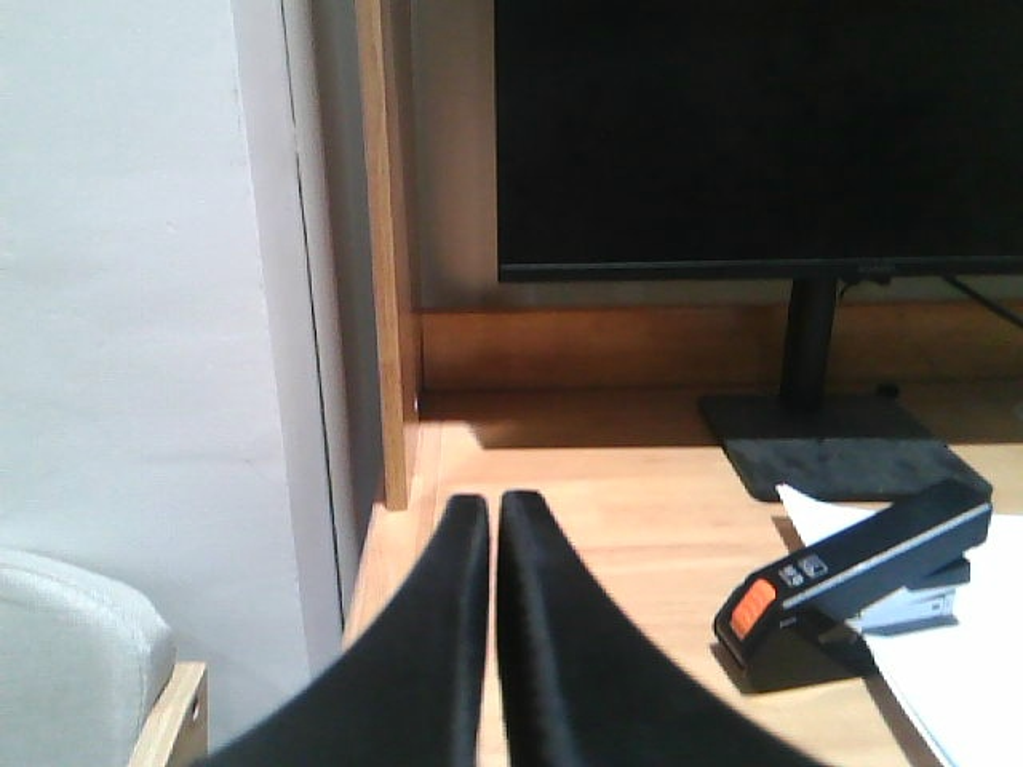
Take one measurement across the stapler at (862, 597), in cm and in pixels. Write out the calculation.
True size ≈ 14.3 cm
Endpoints: (734, 659), (985, 539)
Apparent size = √((985 − 734)² + (659 − 539)²) = 278 px
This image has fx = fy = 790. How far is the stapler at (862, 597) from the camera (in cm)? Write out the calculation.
Distance from the camera = focal length × true size / apparent size = 790 × 14.3 / 278 = 40.6 cm
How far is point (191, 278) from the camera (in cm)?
49.6
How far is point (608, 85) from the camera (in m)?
0.527
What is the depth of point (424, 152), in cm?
71.9
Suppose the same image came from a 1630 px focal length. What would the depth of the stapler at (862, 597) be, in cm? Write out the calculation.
Distance from the camera = focal length × true size / apparent size = 1630 × 14.3 / 278 = 83.8 cm
